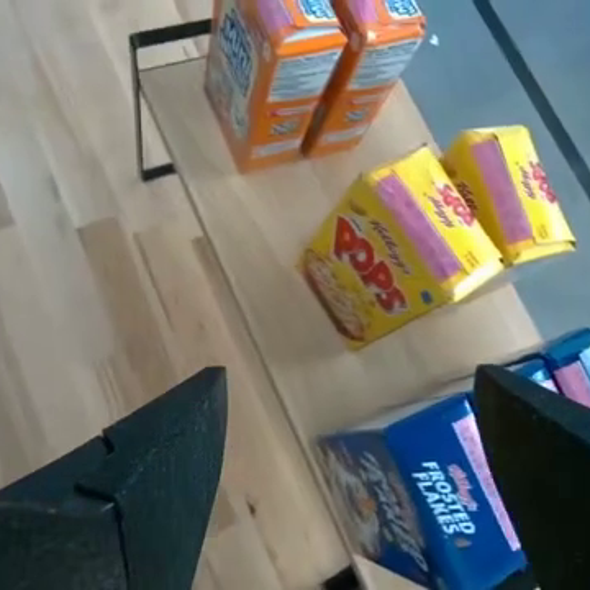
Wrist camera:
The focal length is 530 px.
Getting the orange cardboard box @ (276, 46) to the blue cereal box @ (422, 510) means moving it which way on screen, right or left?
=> right
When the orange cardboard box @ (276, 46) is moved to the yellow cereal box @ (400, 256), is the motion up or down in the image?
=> down
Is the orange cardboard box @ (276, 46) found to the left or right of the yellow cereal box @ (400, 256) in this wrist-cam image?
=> left
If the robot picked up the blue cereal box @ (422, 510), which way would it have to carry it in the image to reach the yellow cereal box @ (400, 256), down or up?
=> up
